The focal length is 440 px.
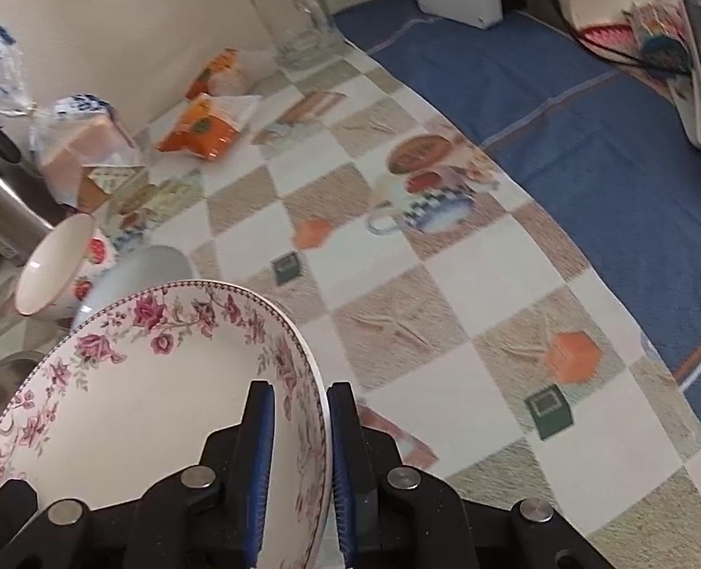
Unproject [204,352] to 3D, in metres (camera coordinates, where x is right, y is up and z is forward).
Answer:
(-0.060, -0.029, 0.172)

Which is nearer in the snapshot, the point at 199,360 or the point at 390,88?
the point at 199,360

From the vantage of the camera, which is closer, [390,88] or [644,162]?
[644,162]

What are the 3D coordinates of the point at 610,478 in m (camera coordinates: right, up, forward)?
(0.129, -0.092, 0.168)

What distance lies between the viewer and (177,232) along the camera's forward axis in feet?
1.247

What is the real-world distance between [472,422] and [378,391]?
0.184ft

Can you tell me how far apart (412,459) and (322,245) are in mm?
162

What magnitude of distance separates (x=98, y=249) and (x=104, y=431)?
20.5 centimetres

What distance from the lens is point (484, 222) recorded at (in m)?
0.272

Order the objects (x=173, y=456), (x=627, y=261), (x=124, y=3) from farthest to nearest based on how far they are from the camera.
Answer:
(x=124, y=3), (x=627, y=261), (x=173, y=456)

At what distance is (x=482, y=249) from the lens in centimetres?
26.2

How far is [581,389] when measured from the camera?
0.646ft

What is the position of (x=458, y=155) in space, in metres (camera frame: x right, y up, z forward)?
(0.083, 0.096, 0.313)

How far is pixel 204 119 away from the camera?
16.07 inches

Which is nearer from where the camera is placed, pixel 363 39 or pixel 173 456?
pixel 173 456

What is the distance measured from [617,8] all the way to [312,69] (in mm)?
373

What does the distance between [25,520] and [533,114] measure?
16.36 inches

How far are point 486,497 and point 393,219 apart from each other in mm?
190

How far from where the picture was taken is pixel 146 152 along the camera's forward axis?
504 mm

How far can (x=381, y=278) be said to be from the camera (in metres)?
0.276

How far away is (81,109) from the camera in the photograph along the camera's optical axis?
1.366 feet

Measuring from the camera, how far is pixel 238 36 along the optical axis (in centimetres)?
53.0

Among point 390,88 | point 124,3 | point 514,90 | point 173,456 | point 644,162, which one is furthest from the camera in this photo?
point 124,3
